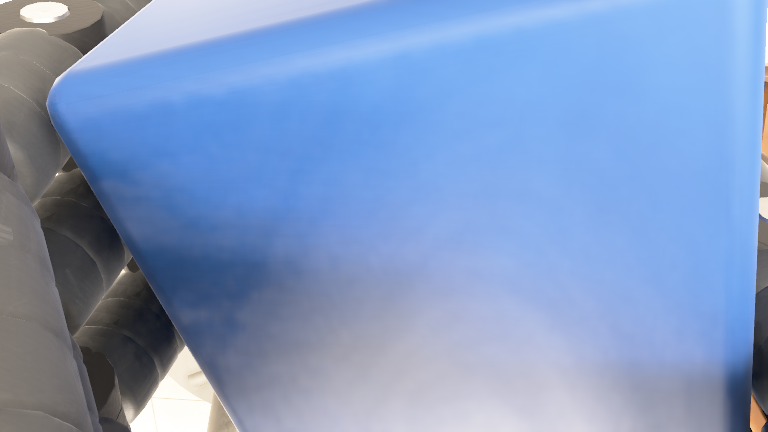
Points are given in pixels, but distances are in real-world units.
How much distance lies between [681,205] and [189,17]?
0.206 feet

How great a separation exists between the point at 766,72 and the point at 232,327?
1288 mm

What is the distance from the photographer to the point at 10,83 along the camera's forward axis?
84 mm

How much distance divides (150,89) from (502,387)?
0.06 meters

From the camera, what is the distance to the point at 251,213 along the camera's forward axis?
8.3 cm

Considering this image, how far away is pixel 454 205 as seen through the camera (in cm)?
7.8

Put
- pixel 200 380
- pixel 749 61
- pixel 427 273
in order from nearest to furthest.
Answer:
pixel 749 61 < pixel 427 273 < pixel 200 380

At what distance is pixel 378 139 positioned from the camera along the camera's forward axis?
0.07 meters

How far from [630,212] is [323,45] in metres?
0.04

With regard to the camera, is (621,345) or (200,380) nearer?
(621,345)

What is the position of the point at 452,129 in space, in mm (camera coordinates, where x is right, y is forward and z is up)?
(7, 73, 9)

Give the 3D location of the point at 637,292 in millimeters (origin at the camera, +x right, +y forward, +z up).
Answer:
(31, 82, -9)

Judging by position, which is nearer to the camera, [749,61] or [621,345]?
[749,61]

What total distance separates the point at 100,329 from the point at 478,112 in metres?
0.08

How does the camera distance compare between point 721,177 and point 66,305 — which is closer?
point 721,177

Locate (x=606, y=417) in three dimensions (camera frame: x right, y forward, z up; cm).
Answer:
(3.1, 9.6, -2.8)

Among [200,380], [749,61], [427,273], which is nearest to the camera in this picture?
[749,61]

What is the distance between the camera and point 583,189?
0.07m

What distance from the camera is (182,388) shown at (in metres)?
2.05

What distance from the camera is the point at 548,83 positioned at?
6.8 centimetres

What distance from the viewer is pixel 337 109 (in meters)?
0.07

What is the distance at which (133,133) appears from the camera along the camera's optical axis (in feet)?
0.26

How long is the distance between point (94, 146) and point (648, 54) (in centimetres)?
6.2
